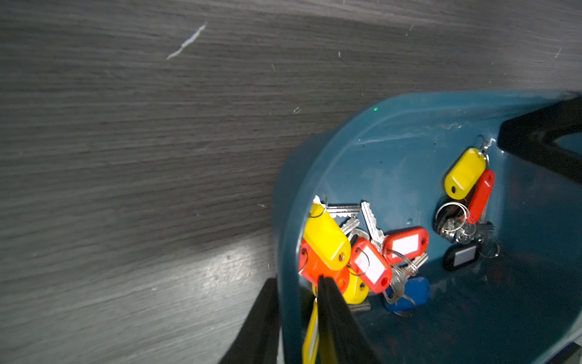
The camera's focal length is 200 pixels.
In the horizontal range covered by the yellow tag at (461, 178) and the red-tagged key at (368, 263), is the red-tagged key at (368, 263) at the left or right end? left
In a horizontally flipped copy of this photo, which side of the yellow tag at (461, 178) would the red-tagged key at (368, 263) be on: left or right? right
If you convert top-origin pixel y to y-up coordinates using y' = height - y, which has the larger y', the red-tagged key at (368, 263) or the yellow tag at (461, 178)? the yellow tag
